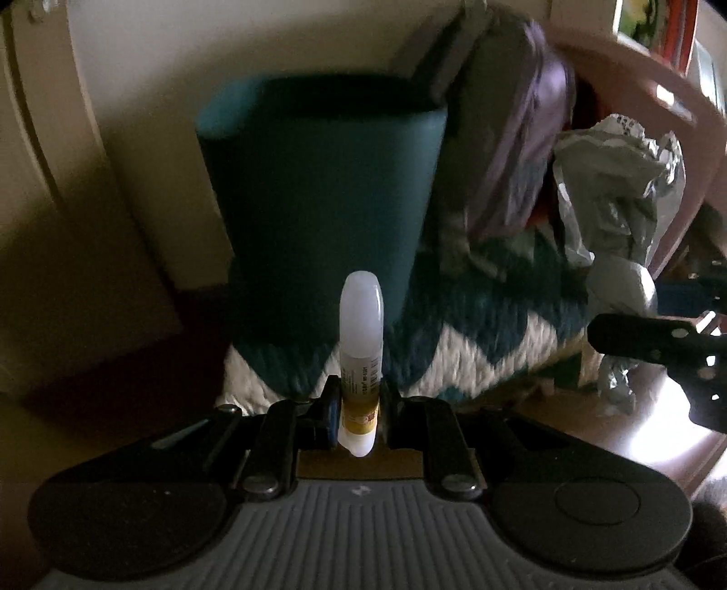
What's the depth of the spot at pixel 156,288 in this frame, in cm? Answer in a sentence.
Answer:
The z-distance from the camera to the spot at pixel 156,288 is 73.3 cm.
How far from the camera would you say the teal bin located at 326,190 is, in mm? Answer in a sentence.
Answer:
The teal bin located at 326,190 lies at roughly 257 mm from the camera.
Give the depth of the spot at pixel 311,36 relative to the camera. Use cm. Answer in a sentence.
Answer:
The camera is separated from the spot at pixel 311,36 by 48.9 cm.
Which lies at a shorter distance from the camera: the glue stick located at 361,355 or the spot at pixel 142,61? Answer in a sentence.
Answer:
Weighing the glue stick located at 361,355 against the spot at pixel 142,61 for camera distance, the nearer is the glue stick located at 361,355.
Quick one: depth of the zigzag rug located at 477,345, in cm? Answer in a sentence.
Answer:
The distance from the camera to the zigzag rug located at 477,345 is 43.5 cm.
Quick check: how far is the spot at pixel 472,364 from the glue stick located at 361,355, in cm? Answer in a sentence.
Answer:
In the real scene, the spot at pixel 472,364 and the glue stick located at 361,355 are separated by 36.4 cm, point to point.
